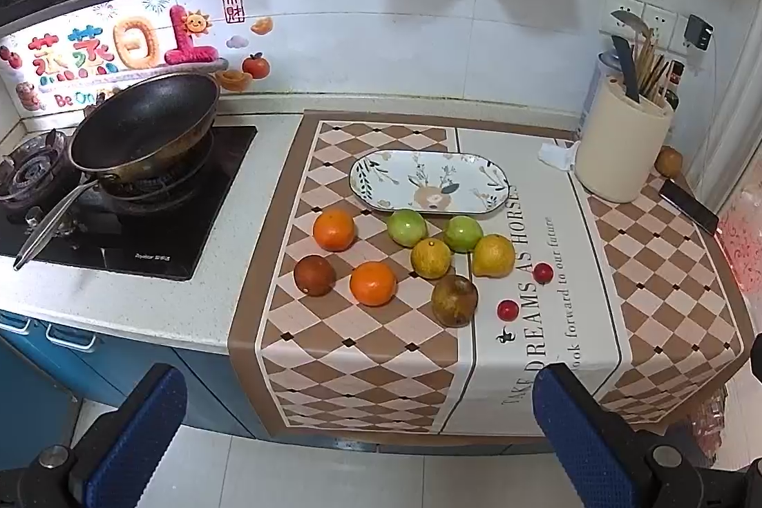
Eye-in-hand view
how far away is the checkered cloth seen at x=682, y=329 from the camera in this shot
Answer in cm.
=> 52 cm.
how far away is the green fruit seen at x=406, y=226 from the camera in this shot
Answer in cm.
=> 61 cm.
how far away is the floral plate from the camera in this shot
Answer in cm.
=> 74 cm.
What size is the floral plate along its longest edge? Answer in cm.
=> 28 cm.
